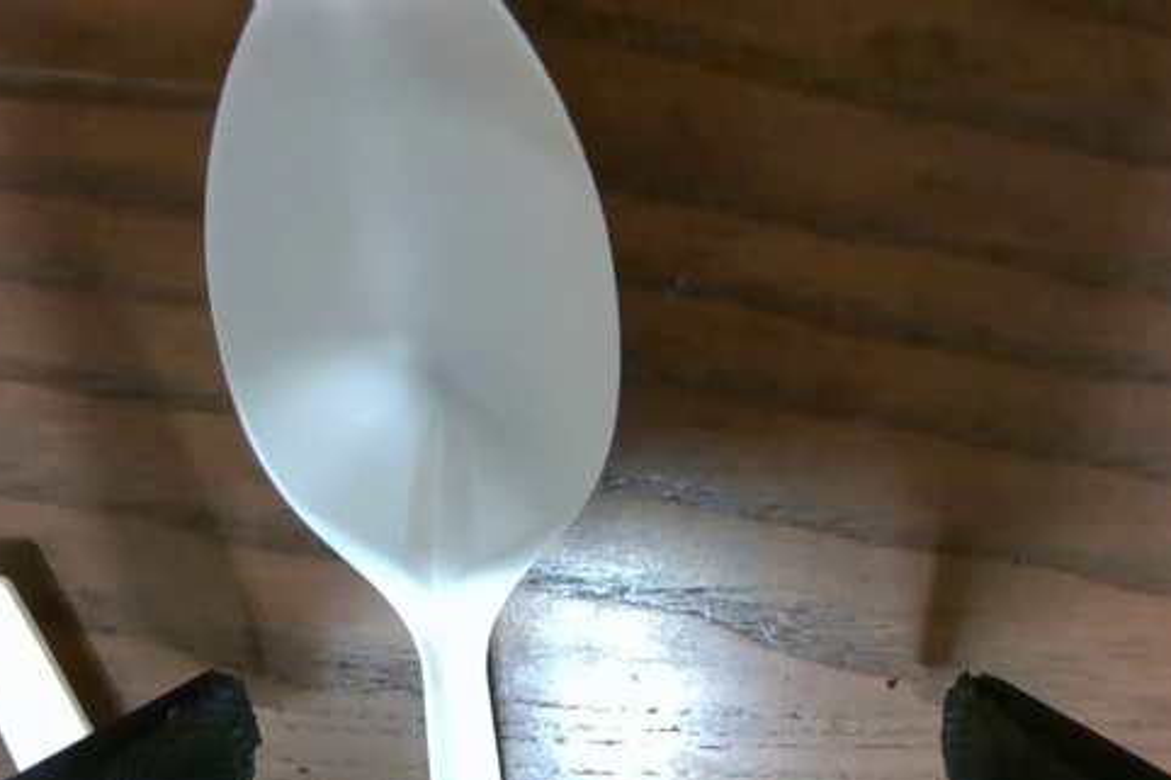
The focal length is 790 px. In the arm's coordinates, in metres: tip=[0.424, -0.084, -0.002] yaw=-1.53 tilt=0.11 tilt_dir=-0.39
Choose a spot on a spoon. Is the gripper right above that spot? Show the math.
Spoon: at (414, 317)
Going straight down, the gripper lands at: (579, 681)
Error right in the picture ≈ -0.016 m
Error up in the picture ≈ 0.049 m
Picture right, in the arm's axes = (cos(yaw), sin(yaw)) = (cos(-1.53), sin(-1.53)) = (0.041, -0.999)
Picture up, in the arm's axes = (-sin(yaw), cos(yaw)) = (0.999, 0.041)
Move = error right * picture right + error up * picture up = -0.016 * (0.041, -0.999) + 0.049 * (0.999, 0.041) = (0.048, 0.018) m
Goal = tip + move = (0.424, -0.084) + (0.048, 0.018) = (0.472, -0.066) m
Distance to move = sqrt(0.048^2 + 0.018^2) = 0.051 m
Lined up (within 0.02 m)? 0.051 >= 0.02, so no
